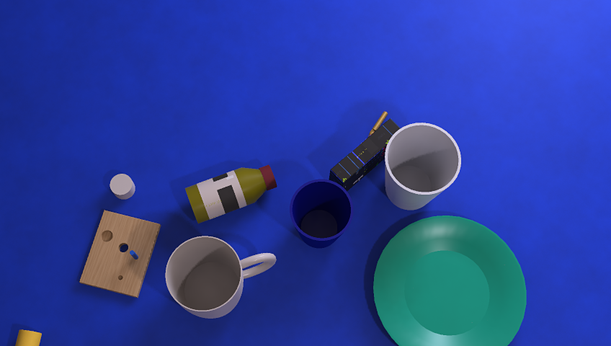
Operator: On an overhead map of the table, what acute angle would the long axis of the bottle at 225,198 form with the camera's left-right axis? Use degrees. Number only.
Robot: 22
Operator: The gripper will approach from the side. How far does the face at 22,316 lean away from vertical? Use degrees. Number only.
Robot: 90
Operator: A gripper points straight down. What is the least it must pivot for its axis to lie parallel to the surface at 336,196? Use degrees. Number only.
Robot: 8
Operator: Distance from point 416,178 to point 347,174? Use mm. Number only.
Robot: 109
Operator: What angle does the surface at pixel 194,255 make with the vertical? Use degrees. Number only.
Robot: 5
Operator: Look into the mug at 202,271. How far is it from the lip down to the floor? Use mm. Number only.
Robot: 100
